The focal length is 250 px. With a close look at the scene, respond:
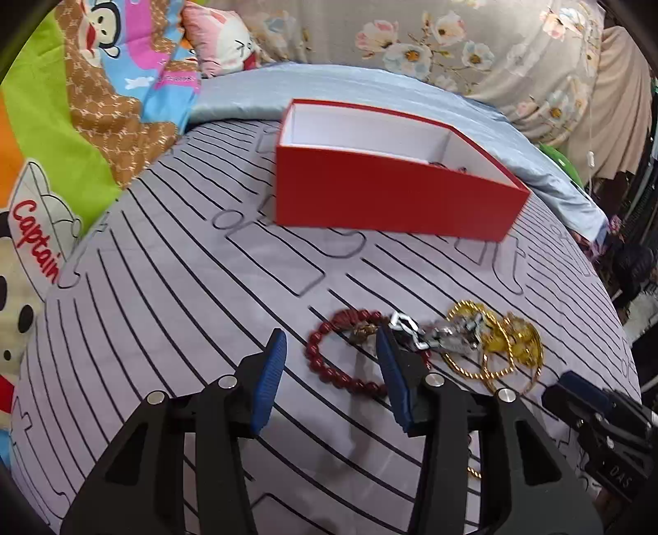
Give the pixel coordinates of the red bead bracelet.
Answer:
[329, 353]

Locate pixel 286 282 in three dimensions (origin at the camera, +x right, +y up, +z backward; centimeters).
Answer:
(-2.7, -0.9, -15.8)

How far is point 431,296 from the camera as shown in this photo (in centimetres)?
16.5

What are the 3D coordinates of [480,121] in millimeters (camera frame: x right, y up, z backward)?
(535, 514, -665)

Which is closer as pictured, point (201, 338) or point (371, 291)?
point (201, 338)

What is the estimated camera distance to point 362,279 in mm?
167

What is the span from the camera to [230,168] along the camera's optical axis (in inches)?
9.71

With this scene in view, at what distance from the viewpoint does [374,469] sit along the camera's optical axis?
0.090 meters

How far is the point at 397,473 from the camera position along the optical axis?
89mm

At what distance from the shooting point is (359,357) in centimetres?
13.2

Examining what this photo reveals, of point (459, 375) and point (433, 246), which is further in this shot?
point (433, 246)

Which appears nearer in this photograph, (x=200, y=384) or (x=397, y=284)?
(x=200, y=384)

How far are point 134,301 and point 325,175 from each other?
0.153 meters

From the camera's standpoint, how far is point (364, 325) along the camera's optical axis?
0.139m

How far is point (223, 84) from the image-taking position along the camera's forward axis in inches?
18.95

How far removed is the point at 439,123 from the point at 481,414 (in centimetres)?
35.3

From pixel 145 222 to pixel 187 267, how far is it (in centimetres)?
7.8

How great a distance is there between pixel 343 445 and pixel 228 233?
0.523 ft
